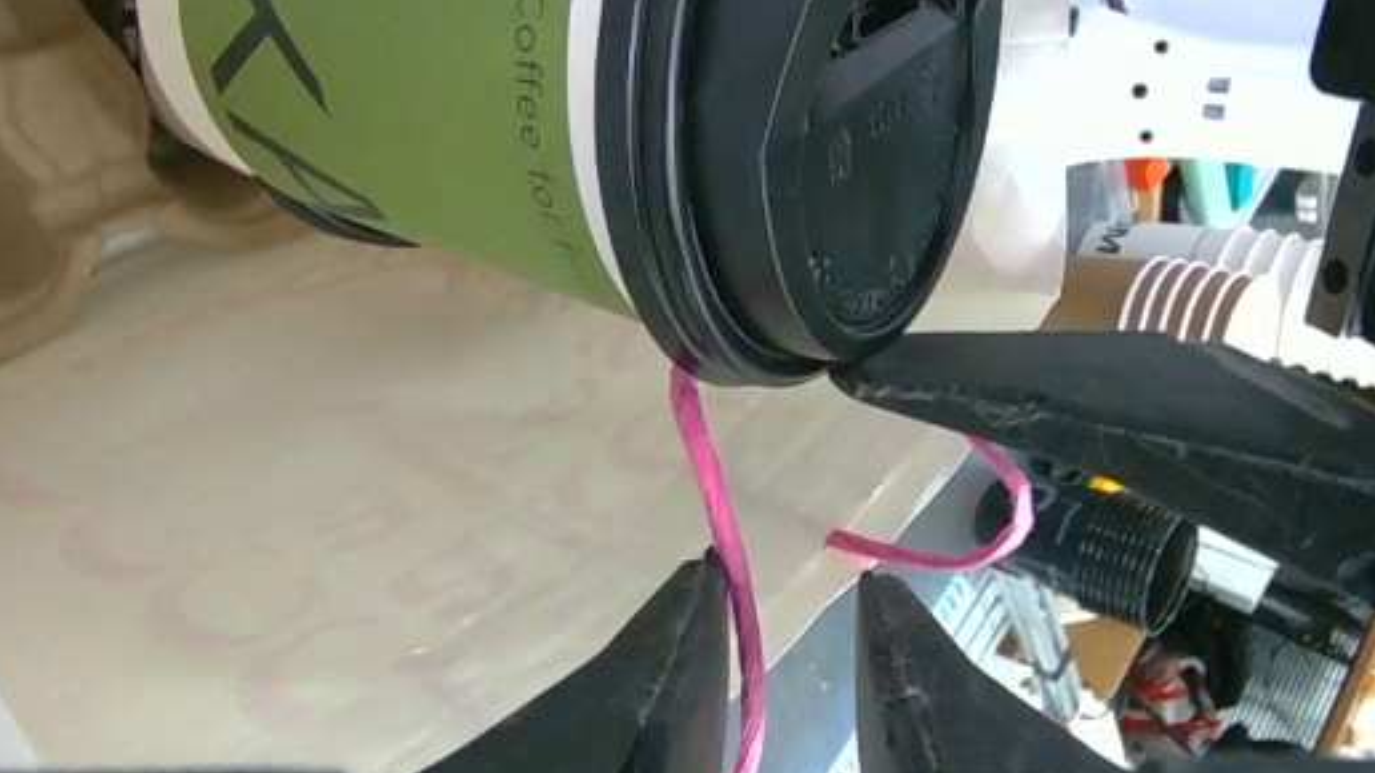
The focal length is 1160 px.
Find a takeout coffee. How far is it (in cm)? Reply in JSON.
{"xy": [574, 27], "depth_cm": 12.6}
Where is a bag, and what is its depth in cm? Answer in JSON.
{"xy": [369, 502], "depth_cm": 25.9}
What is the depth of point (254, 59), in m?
0.163
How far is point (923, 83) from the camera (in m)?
0.164
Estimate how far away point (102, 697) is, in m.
0.208
